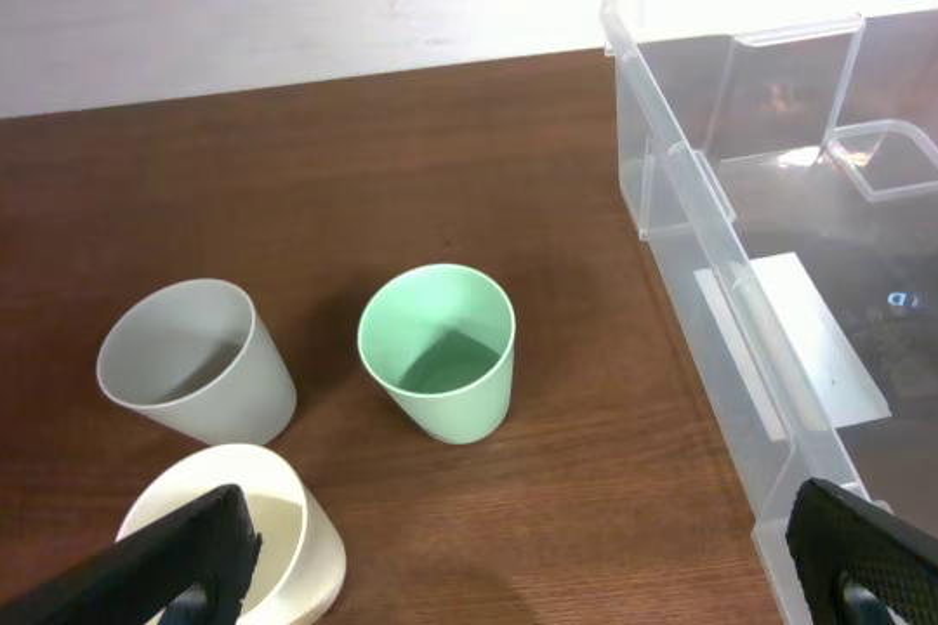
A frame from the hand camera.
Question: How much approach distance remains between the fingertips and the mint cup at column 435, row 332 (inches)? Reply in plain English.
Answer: In the pointing direction, the distance still to close between the jaws and the mint cup at column 435, row 332 is 8.7 inches.

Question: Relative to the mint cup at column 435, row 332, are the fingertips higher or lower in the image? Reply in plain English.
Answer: The fingertips are lower in the image.

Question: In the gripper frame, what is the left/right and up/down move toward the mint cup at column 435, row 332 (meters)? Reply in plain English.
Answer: The alignment correction needed for the mint cup at column 435, row 332 in the gripper's own frame is 0.054 meters to the left and 0.083 meters down.

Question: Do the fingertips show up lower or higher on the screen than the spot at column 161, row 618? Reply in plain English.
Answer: In the picture, the fingertips appear higher than the spot at column 161, row 618.

